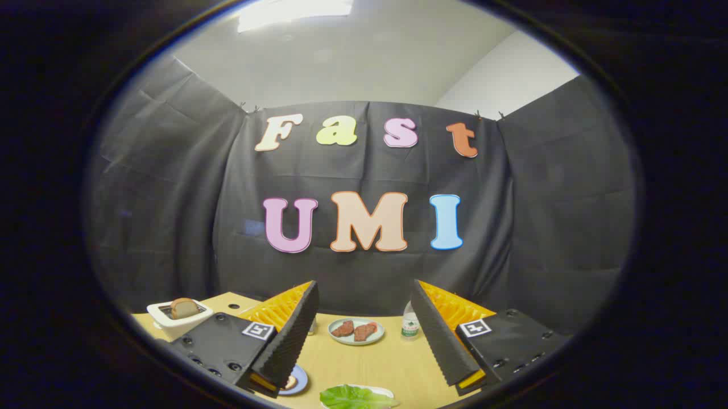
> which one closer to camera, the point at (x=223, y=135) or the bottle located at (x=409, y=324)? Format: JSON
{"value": "bottle located at (x=409, y=324)"}
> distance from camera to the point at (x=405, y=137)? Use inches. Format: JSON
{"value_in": 36.3}
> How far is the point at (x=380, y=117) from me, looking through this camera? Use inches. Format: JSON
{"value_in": 37.1}
